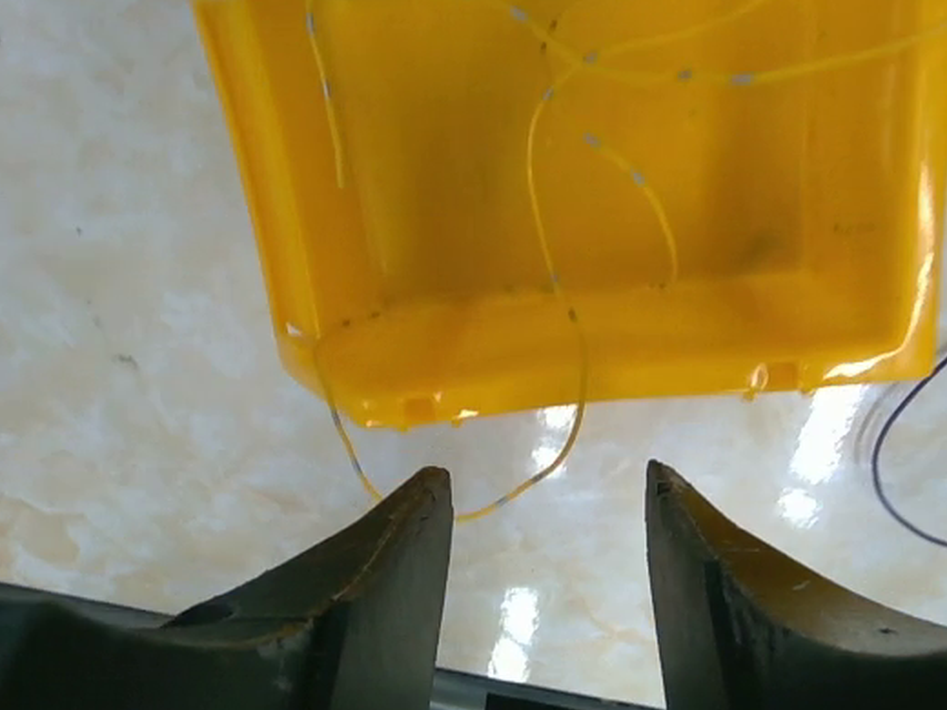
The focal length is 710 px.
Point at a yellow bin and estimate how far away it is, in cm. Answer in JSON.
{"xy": [683, 153], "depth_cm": 22.2}
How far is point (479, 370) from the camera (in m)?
0.177
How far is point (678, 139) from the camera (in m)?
0.221
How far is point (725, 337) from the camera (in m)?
0.177
